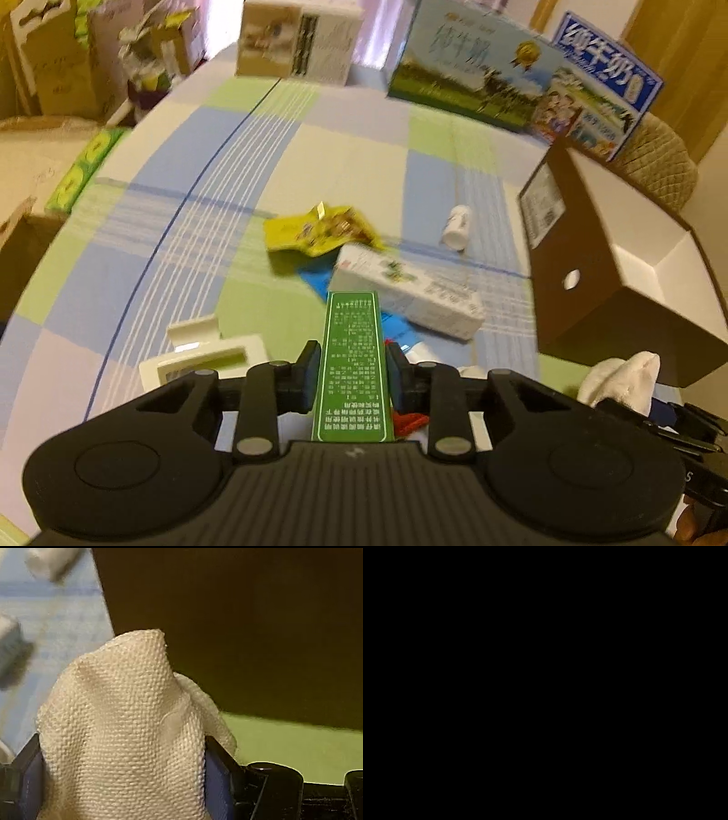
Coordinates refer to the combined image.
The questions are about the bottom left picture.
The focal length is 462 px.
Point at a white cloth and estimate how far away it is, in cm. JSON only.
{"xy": [125, 756], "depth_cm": 11.5}
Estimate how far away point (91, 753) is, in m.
0.119
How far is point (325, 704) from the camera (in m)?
0.213
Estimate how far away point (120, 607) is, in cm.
21.3
